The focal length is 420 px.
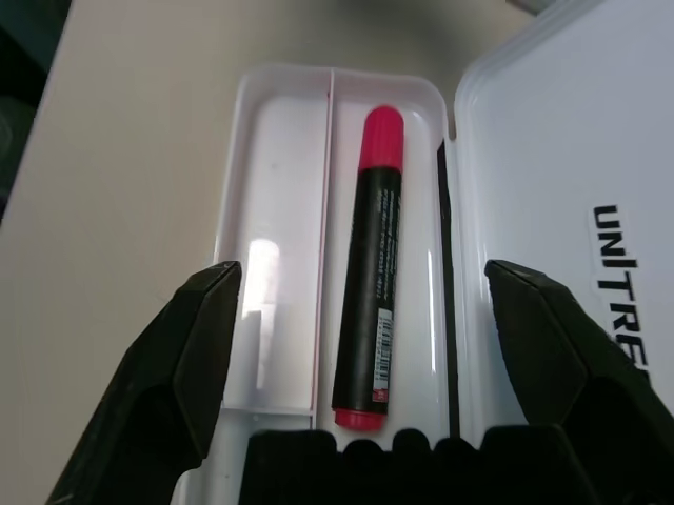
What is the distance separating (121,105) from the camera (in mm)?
179

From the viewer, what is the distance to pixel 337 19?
0.665ft

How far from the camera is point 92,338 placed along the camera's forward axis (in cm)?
14.7

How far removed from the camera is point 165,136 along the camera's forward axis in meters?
0.176

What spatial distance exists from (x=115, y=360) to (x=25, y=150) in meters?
0.097

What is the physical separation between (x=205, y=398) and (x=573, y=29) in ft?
0.539

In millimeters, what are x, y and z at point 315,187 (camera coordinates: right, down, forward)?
(-6, -27, 169)

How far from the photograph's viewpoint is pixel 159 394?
7.1cm

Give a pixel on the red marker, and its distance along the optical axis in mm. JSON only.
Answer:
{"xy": [371, 264], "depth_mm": 147}

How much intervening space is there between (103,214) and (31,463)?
89mm

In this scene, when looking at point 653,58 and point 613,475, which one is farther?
point 653,58

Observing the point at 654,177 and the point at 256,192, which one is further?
the point at 256,192

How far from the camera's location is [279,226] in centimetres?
16.3

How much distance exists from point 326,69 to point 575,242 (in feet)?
0.419

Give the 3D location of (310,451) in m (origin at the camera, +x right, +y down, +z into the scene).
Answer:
(-0.003, 0.029, 0.061)

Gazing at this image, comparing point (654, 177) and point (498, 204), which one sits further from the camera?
point (498, 204)

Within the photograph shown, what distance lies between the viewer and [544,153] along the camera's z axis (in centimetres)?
14.1

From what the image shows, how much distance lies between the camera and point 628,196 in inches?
4.61
